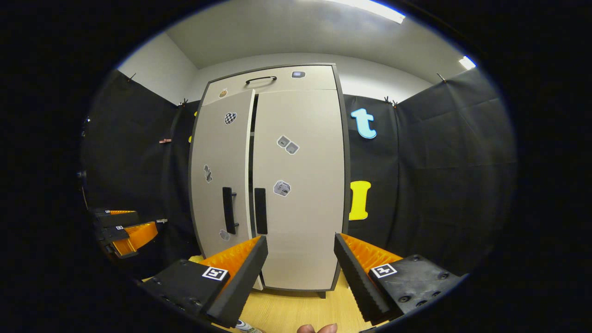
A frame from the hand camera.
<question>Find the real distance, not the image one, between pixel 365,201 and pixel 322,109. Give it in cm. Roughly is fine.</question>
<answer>88 cm or so.</answer>
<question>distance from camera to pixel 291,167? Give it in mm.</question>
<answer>Roughly 383 mm from the viewpoint.</answer>
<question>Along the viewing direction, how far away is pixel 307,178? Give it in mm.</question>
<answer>Looks like 378 mm.</answer>
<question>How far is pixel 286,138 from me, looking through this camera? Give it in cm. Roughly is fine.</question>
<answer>It's about 39 cm away.</answer>
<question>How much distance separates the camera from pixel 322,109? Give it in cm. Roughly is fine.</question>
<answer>Its depth is about 40 cm.</answer>
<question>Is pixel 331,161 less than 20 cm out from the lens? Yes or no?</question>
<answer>no</answer>
